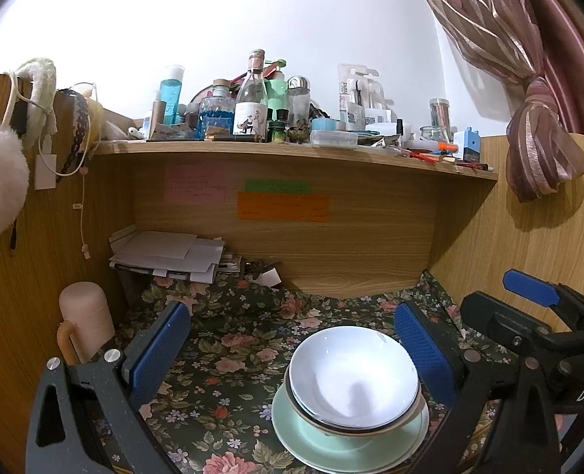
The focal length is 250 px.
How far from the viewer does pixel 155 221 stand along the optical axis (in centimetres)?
52.3

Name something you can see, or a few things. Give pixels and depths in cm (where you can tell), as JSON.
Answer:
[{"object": "desk", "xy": [220, 379], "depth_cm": 31.3}, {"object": "shelf", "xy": [292, 151], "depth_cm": 32.0}, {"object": "pale pink mug", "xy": [87, 320]}]

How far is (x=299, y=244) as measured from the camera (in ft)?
1.91

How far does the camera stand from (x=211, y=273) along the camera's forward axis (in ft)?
1.33

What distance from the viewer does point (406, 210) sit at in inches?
23.36

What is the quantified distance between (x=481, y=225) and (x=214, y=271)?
0.56 m

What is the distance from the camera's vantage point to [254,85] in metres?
0.33

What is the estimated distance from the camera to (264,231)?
1.855 feet

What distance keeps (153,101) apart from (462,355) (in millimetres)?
482

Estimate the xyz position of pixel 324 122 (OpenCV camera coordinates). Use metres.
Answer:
(0.044, -0.156, 0.310)

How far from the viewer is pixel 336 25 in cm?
46.8

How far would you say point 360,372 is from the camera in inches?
10.80

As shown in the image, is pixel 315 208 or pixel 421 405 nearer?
pixel 421 405

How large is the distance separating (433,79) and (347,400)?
2.614 ft

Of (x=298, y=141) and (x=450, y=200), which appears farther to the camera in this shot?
(x=450, y=200)

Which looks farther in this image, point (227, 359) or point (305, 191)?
point (305, 191)

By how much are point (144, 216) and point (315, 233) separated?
1.361 ft

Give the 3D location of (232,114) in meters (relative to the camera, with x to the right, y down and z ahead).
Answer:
(-0.092, -0.189, 0.340)
